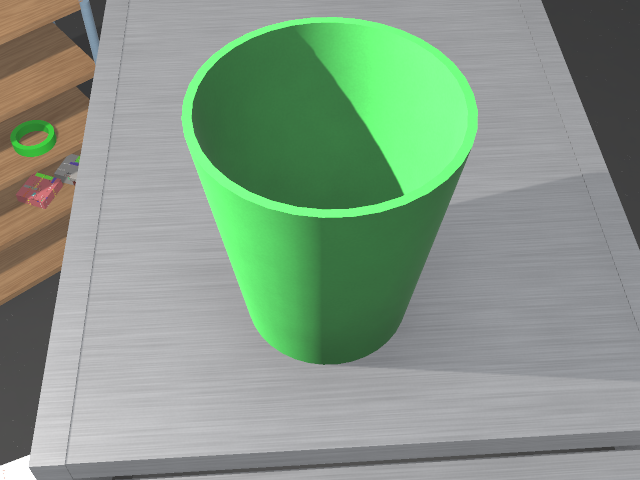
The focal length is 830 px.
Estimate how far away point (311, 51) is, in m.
0.285
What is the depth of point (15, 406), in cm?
192.7
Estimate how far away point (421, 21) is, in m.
0.443
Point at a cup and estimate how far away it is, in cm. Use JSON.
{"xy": [328, 150], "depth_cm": 31.4}
